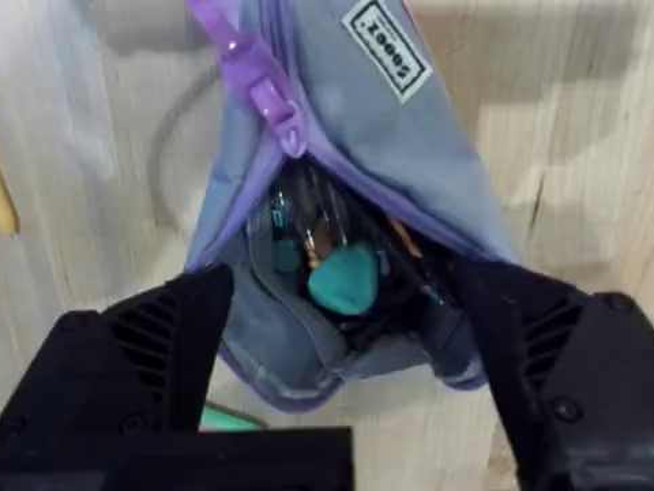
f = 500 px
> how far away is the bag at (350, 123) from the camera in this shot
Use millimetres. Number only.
196
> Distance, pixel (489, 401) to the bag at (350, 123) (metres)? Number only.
0.214
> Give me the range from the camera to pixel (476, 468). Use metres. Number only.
0.343
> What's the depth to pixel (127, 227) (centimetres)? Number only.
29.3
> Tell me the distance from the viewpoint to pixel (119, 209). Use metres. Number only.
0.289
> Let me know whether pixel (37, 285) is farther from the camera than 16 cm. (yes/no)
yes
